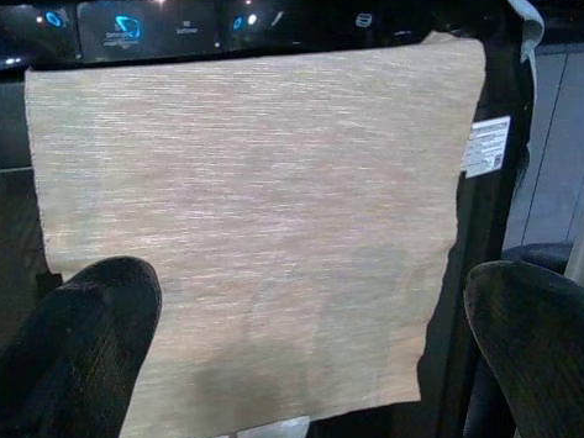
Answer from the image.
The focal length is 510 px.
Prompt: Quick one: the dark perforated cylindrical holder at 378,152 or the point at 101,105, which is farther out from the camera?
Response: dark perforated cylindrical holder not found

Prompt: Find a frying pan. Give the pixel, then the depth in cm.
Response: no frying pan visible

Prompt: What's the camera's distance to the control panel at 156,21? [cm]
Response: 61.3

